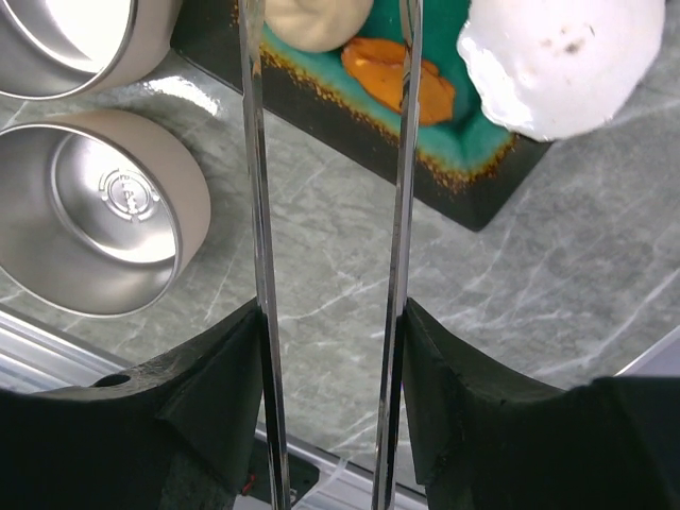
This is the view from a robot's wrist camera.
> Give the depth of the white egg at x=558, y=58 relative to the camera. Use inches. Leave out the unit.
8.2
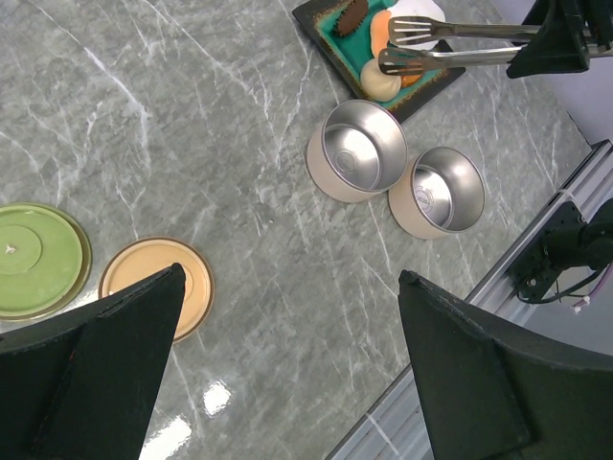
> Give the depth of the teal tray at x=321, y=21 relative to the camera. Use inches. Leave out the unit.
20.2
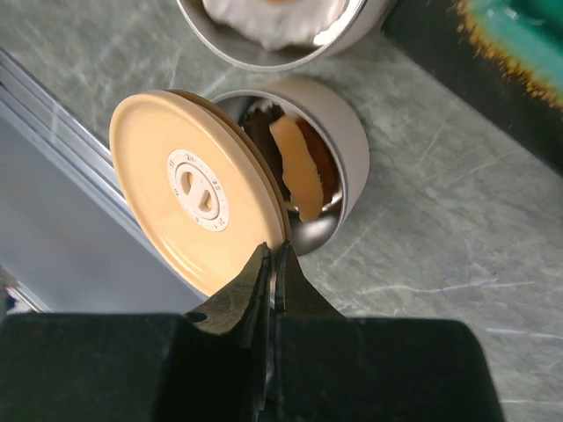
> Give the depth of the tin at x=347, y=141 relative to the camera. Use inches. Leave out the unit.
8.0
